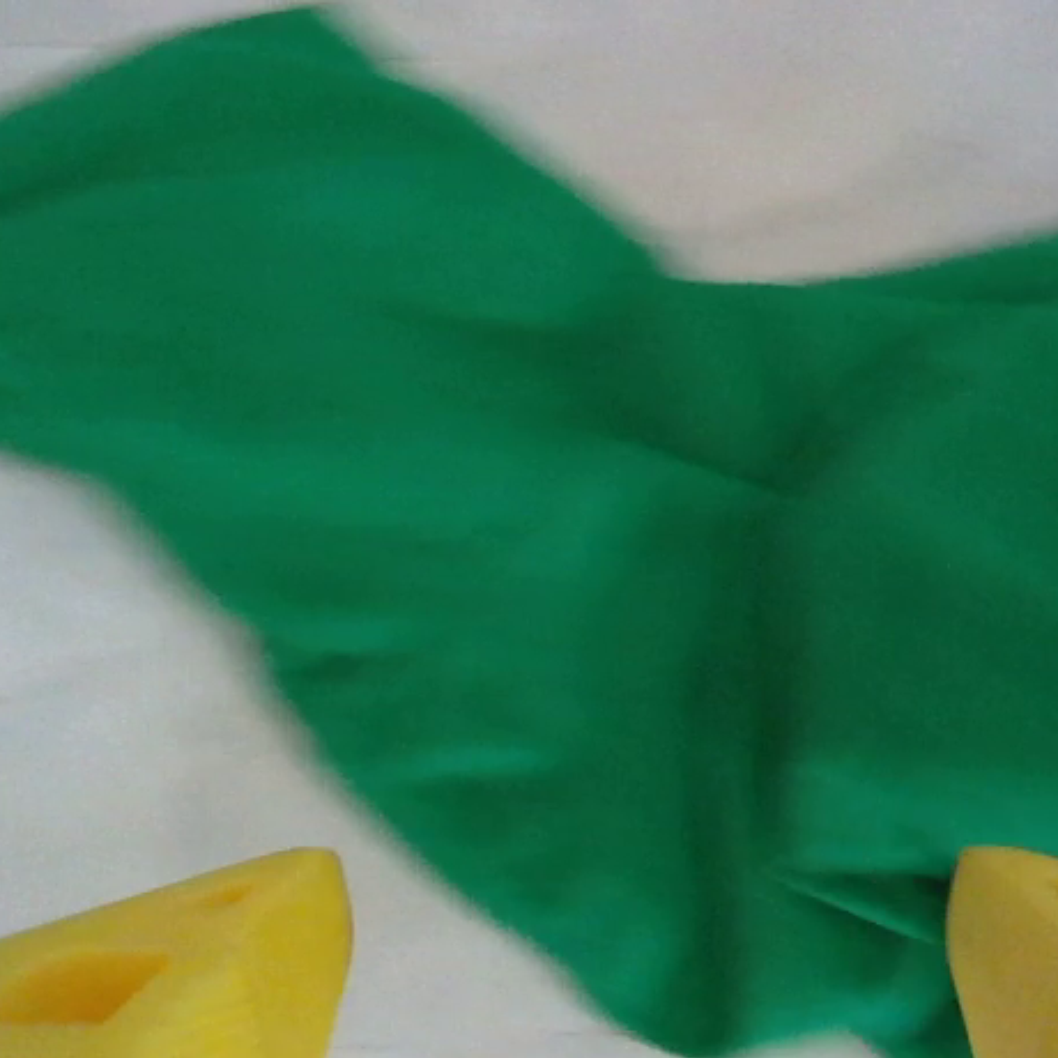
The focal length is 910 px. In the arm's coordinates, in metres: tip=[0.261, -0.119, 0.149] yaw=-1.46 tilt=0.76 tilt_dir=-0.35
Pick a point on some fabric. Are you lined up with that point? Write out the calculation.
Fabric: pixel (698, 608)
Going straight down, the gripper lands at: (436, 818)
Offset right in the picture ≈ 0.059 m
Offset up in the picture ≈ 0.050 m
Picture right, in the arm's axes = (cos(yaw), sin(yaw)) = (cos(-1.46), sin(-1.46)) = (0.111, -0.994)
Picture up, in the arm's axes = (-sin(yaw), cos(yaw)) = (0.994, 0.111)
Move = offset right · picture right + offset up · picture up = 0.059 · (0.111, -0.994) + 0.050 · (0.994, 0.111) = (0.056, -0.053) m
Target = tip + move = (0.261, -0.119) + (0.056, -0.053) = (0.317, -0.172) m
Length of the move = √(0.056² + (-0.053)²) = 0.077 m
Lined up (within 0.02 m)? 0.077 ≥ 0.02, so no
